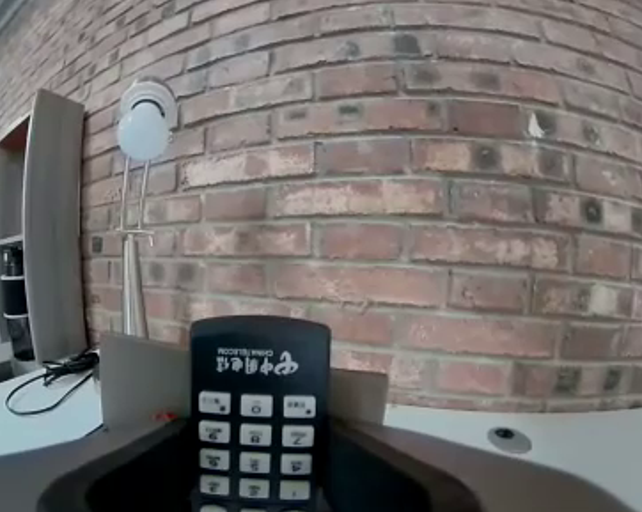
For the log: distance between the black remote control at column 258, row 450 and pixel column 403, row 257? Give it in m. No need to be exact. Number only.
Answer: 0.33
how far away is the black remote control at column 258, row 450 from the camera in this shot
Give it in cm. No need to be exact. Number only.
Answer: 8
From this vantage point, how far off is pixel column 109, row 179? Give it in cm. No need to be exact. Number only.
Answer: 46
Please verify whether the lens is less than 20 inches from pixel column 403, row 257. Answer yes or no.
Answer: yes
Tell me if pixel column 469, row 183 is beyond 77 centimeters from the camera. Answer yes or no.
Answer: no
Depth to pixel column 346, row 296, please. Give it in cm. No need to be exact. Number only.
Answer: 38
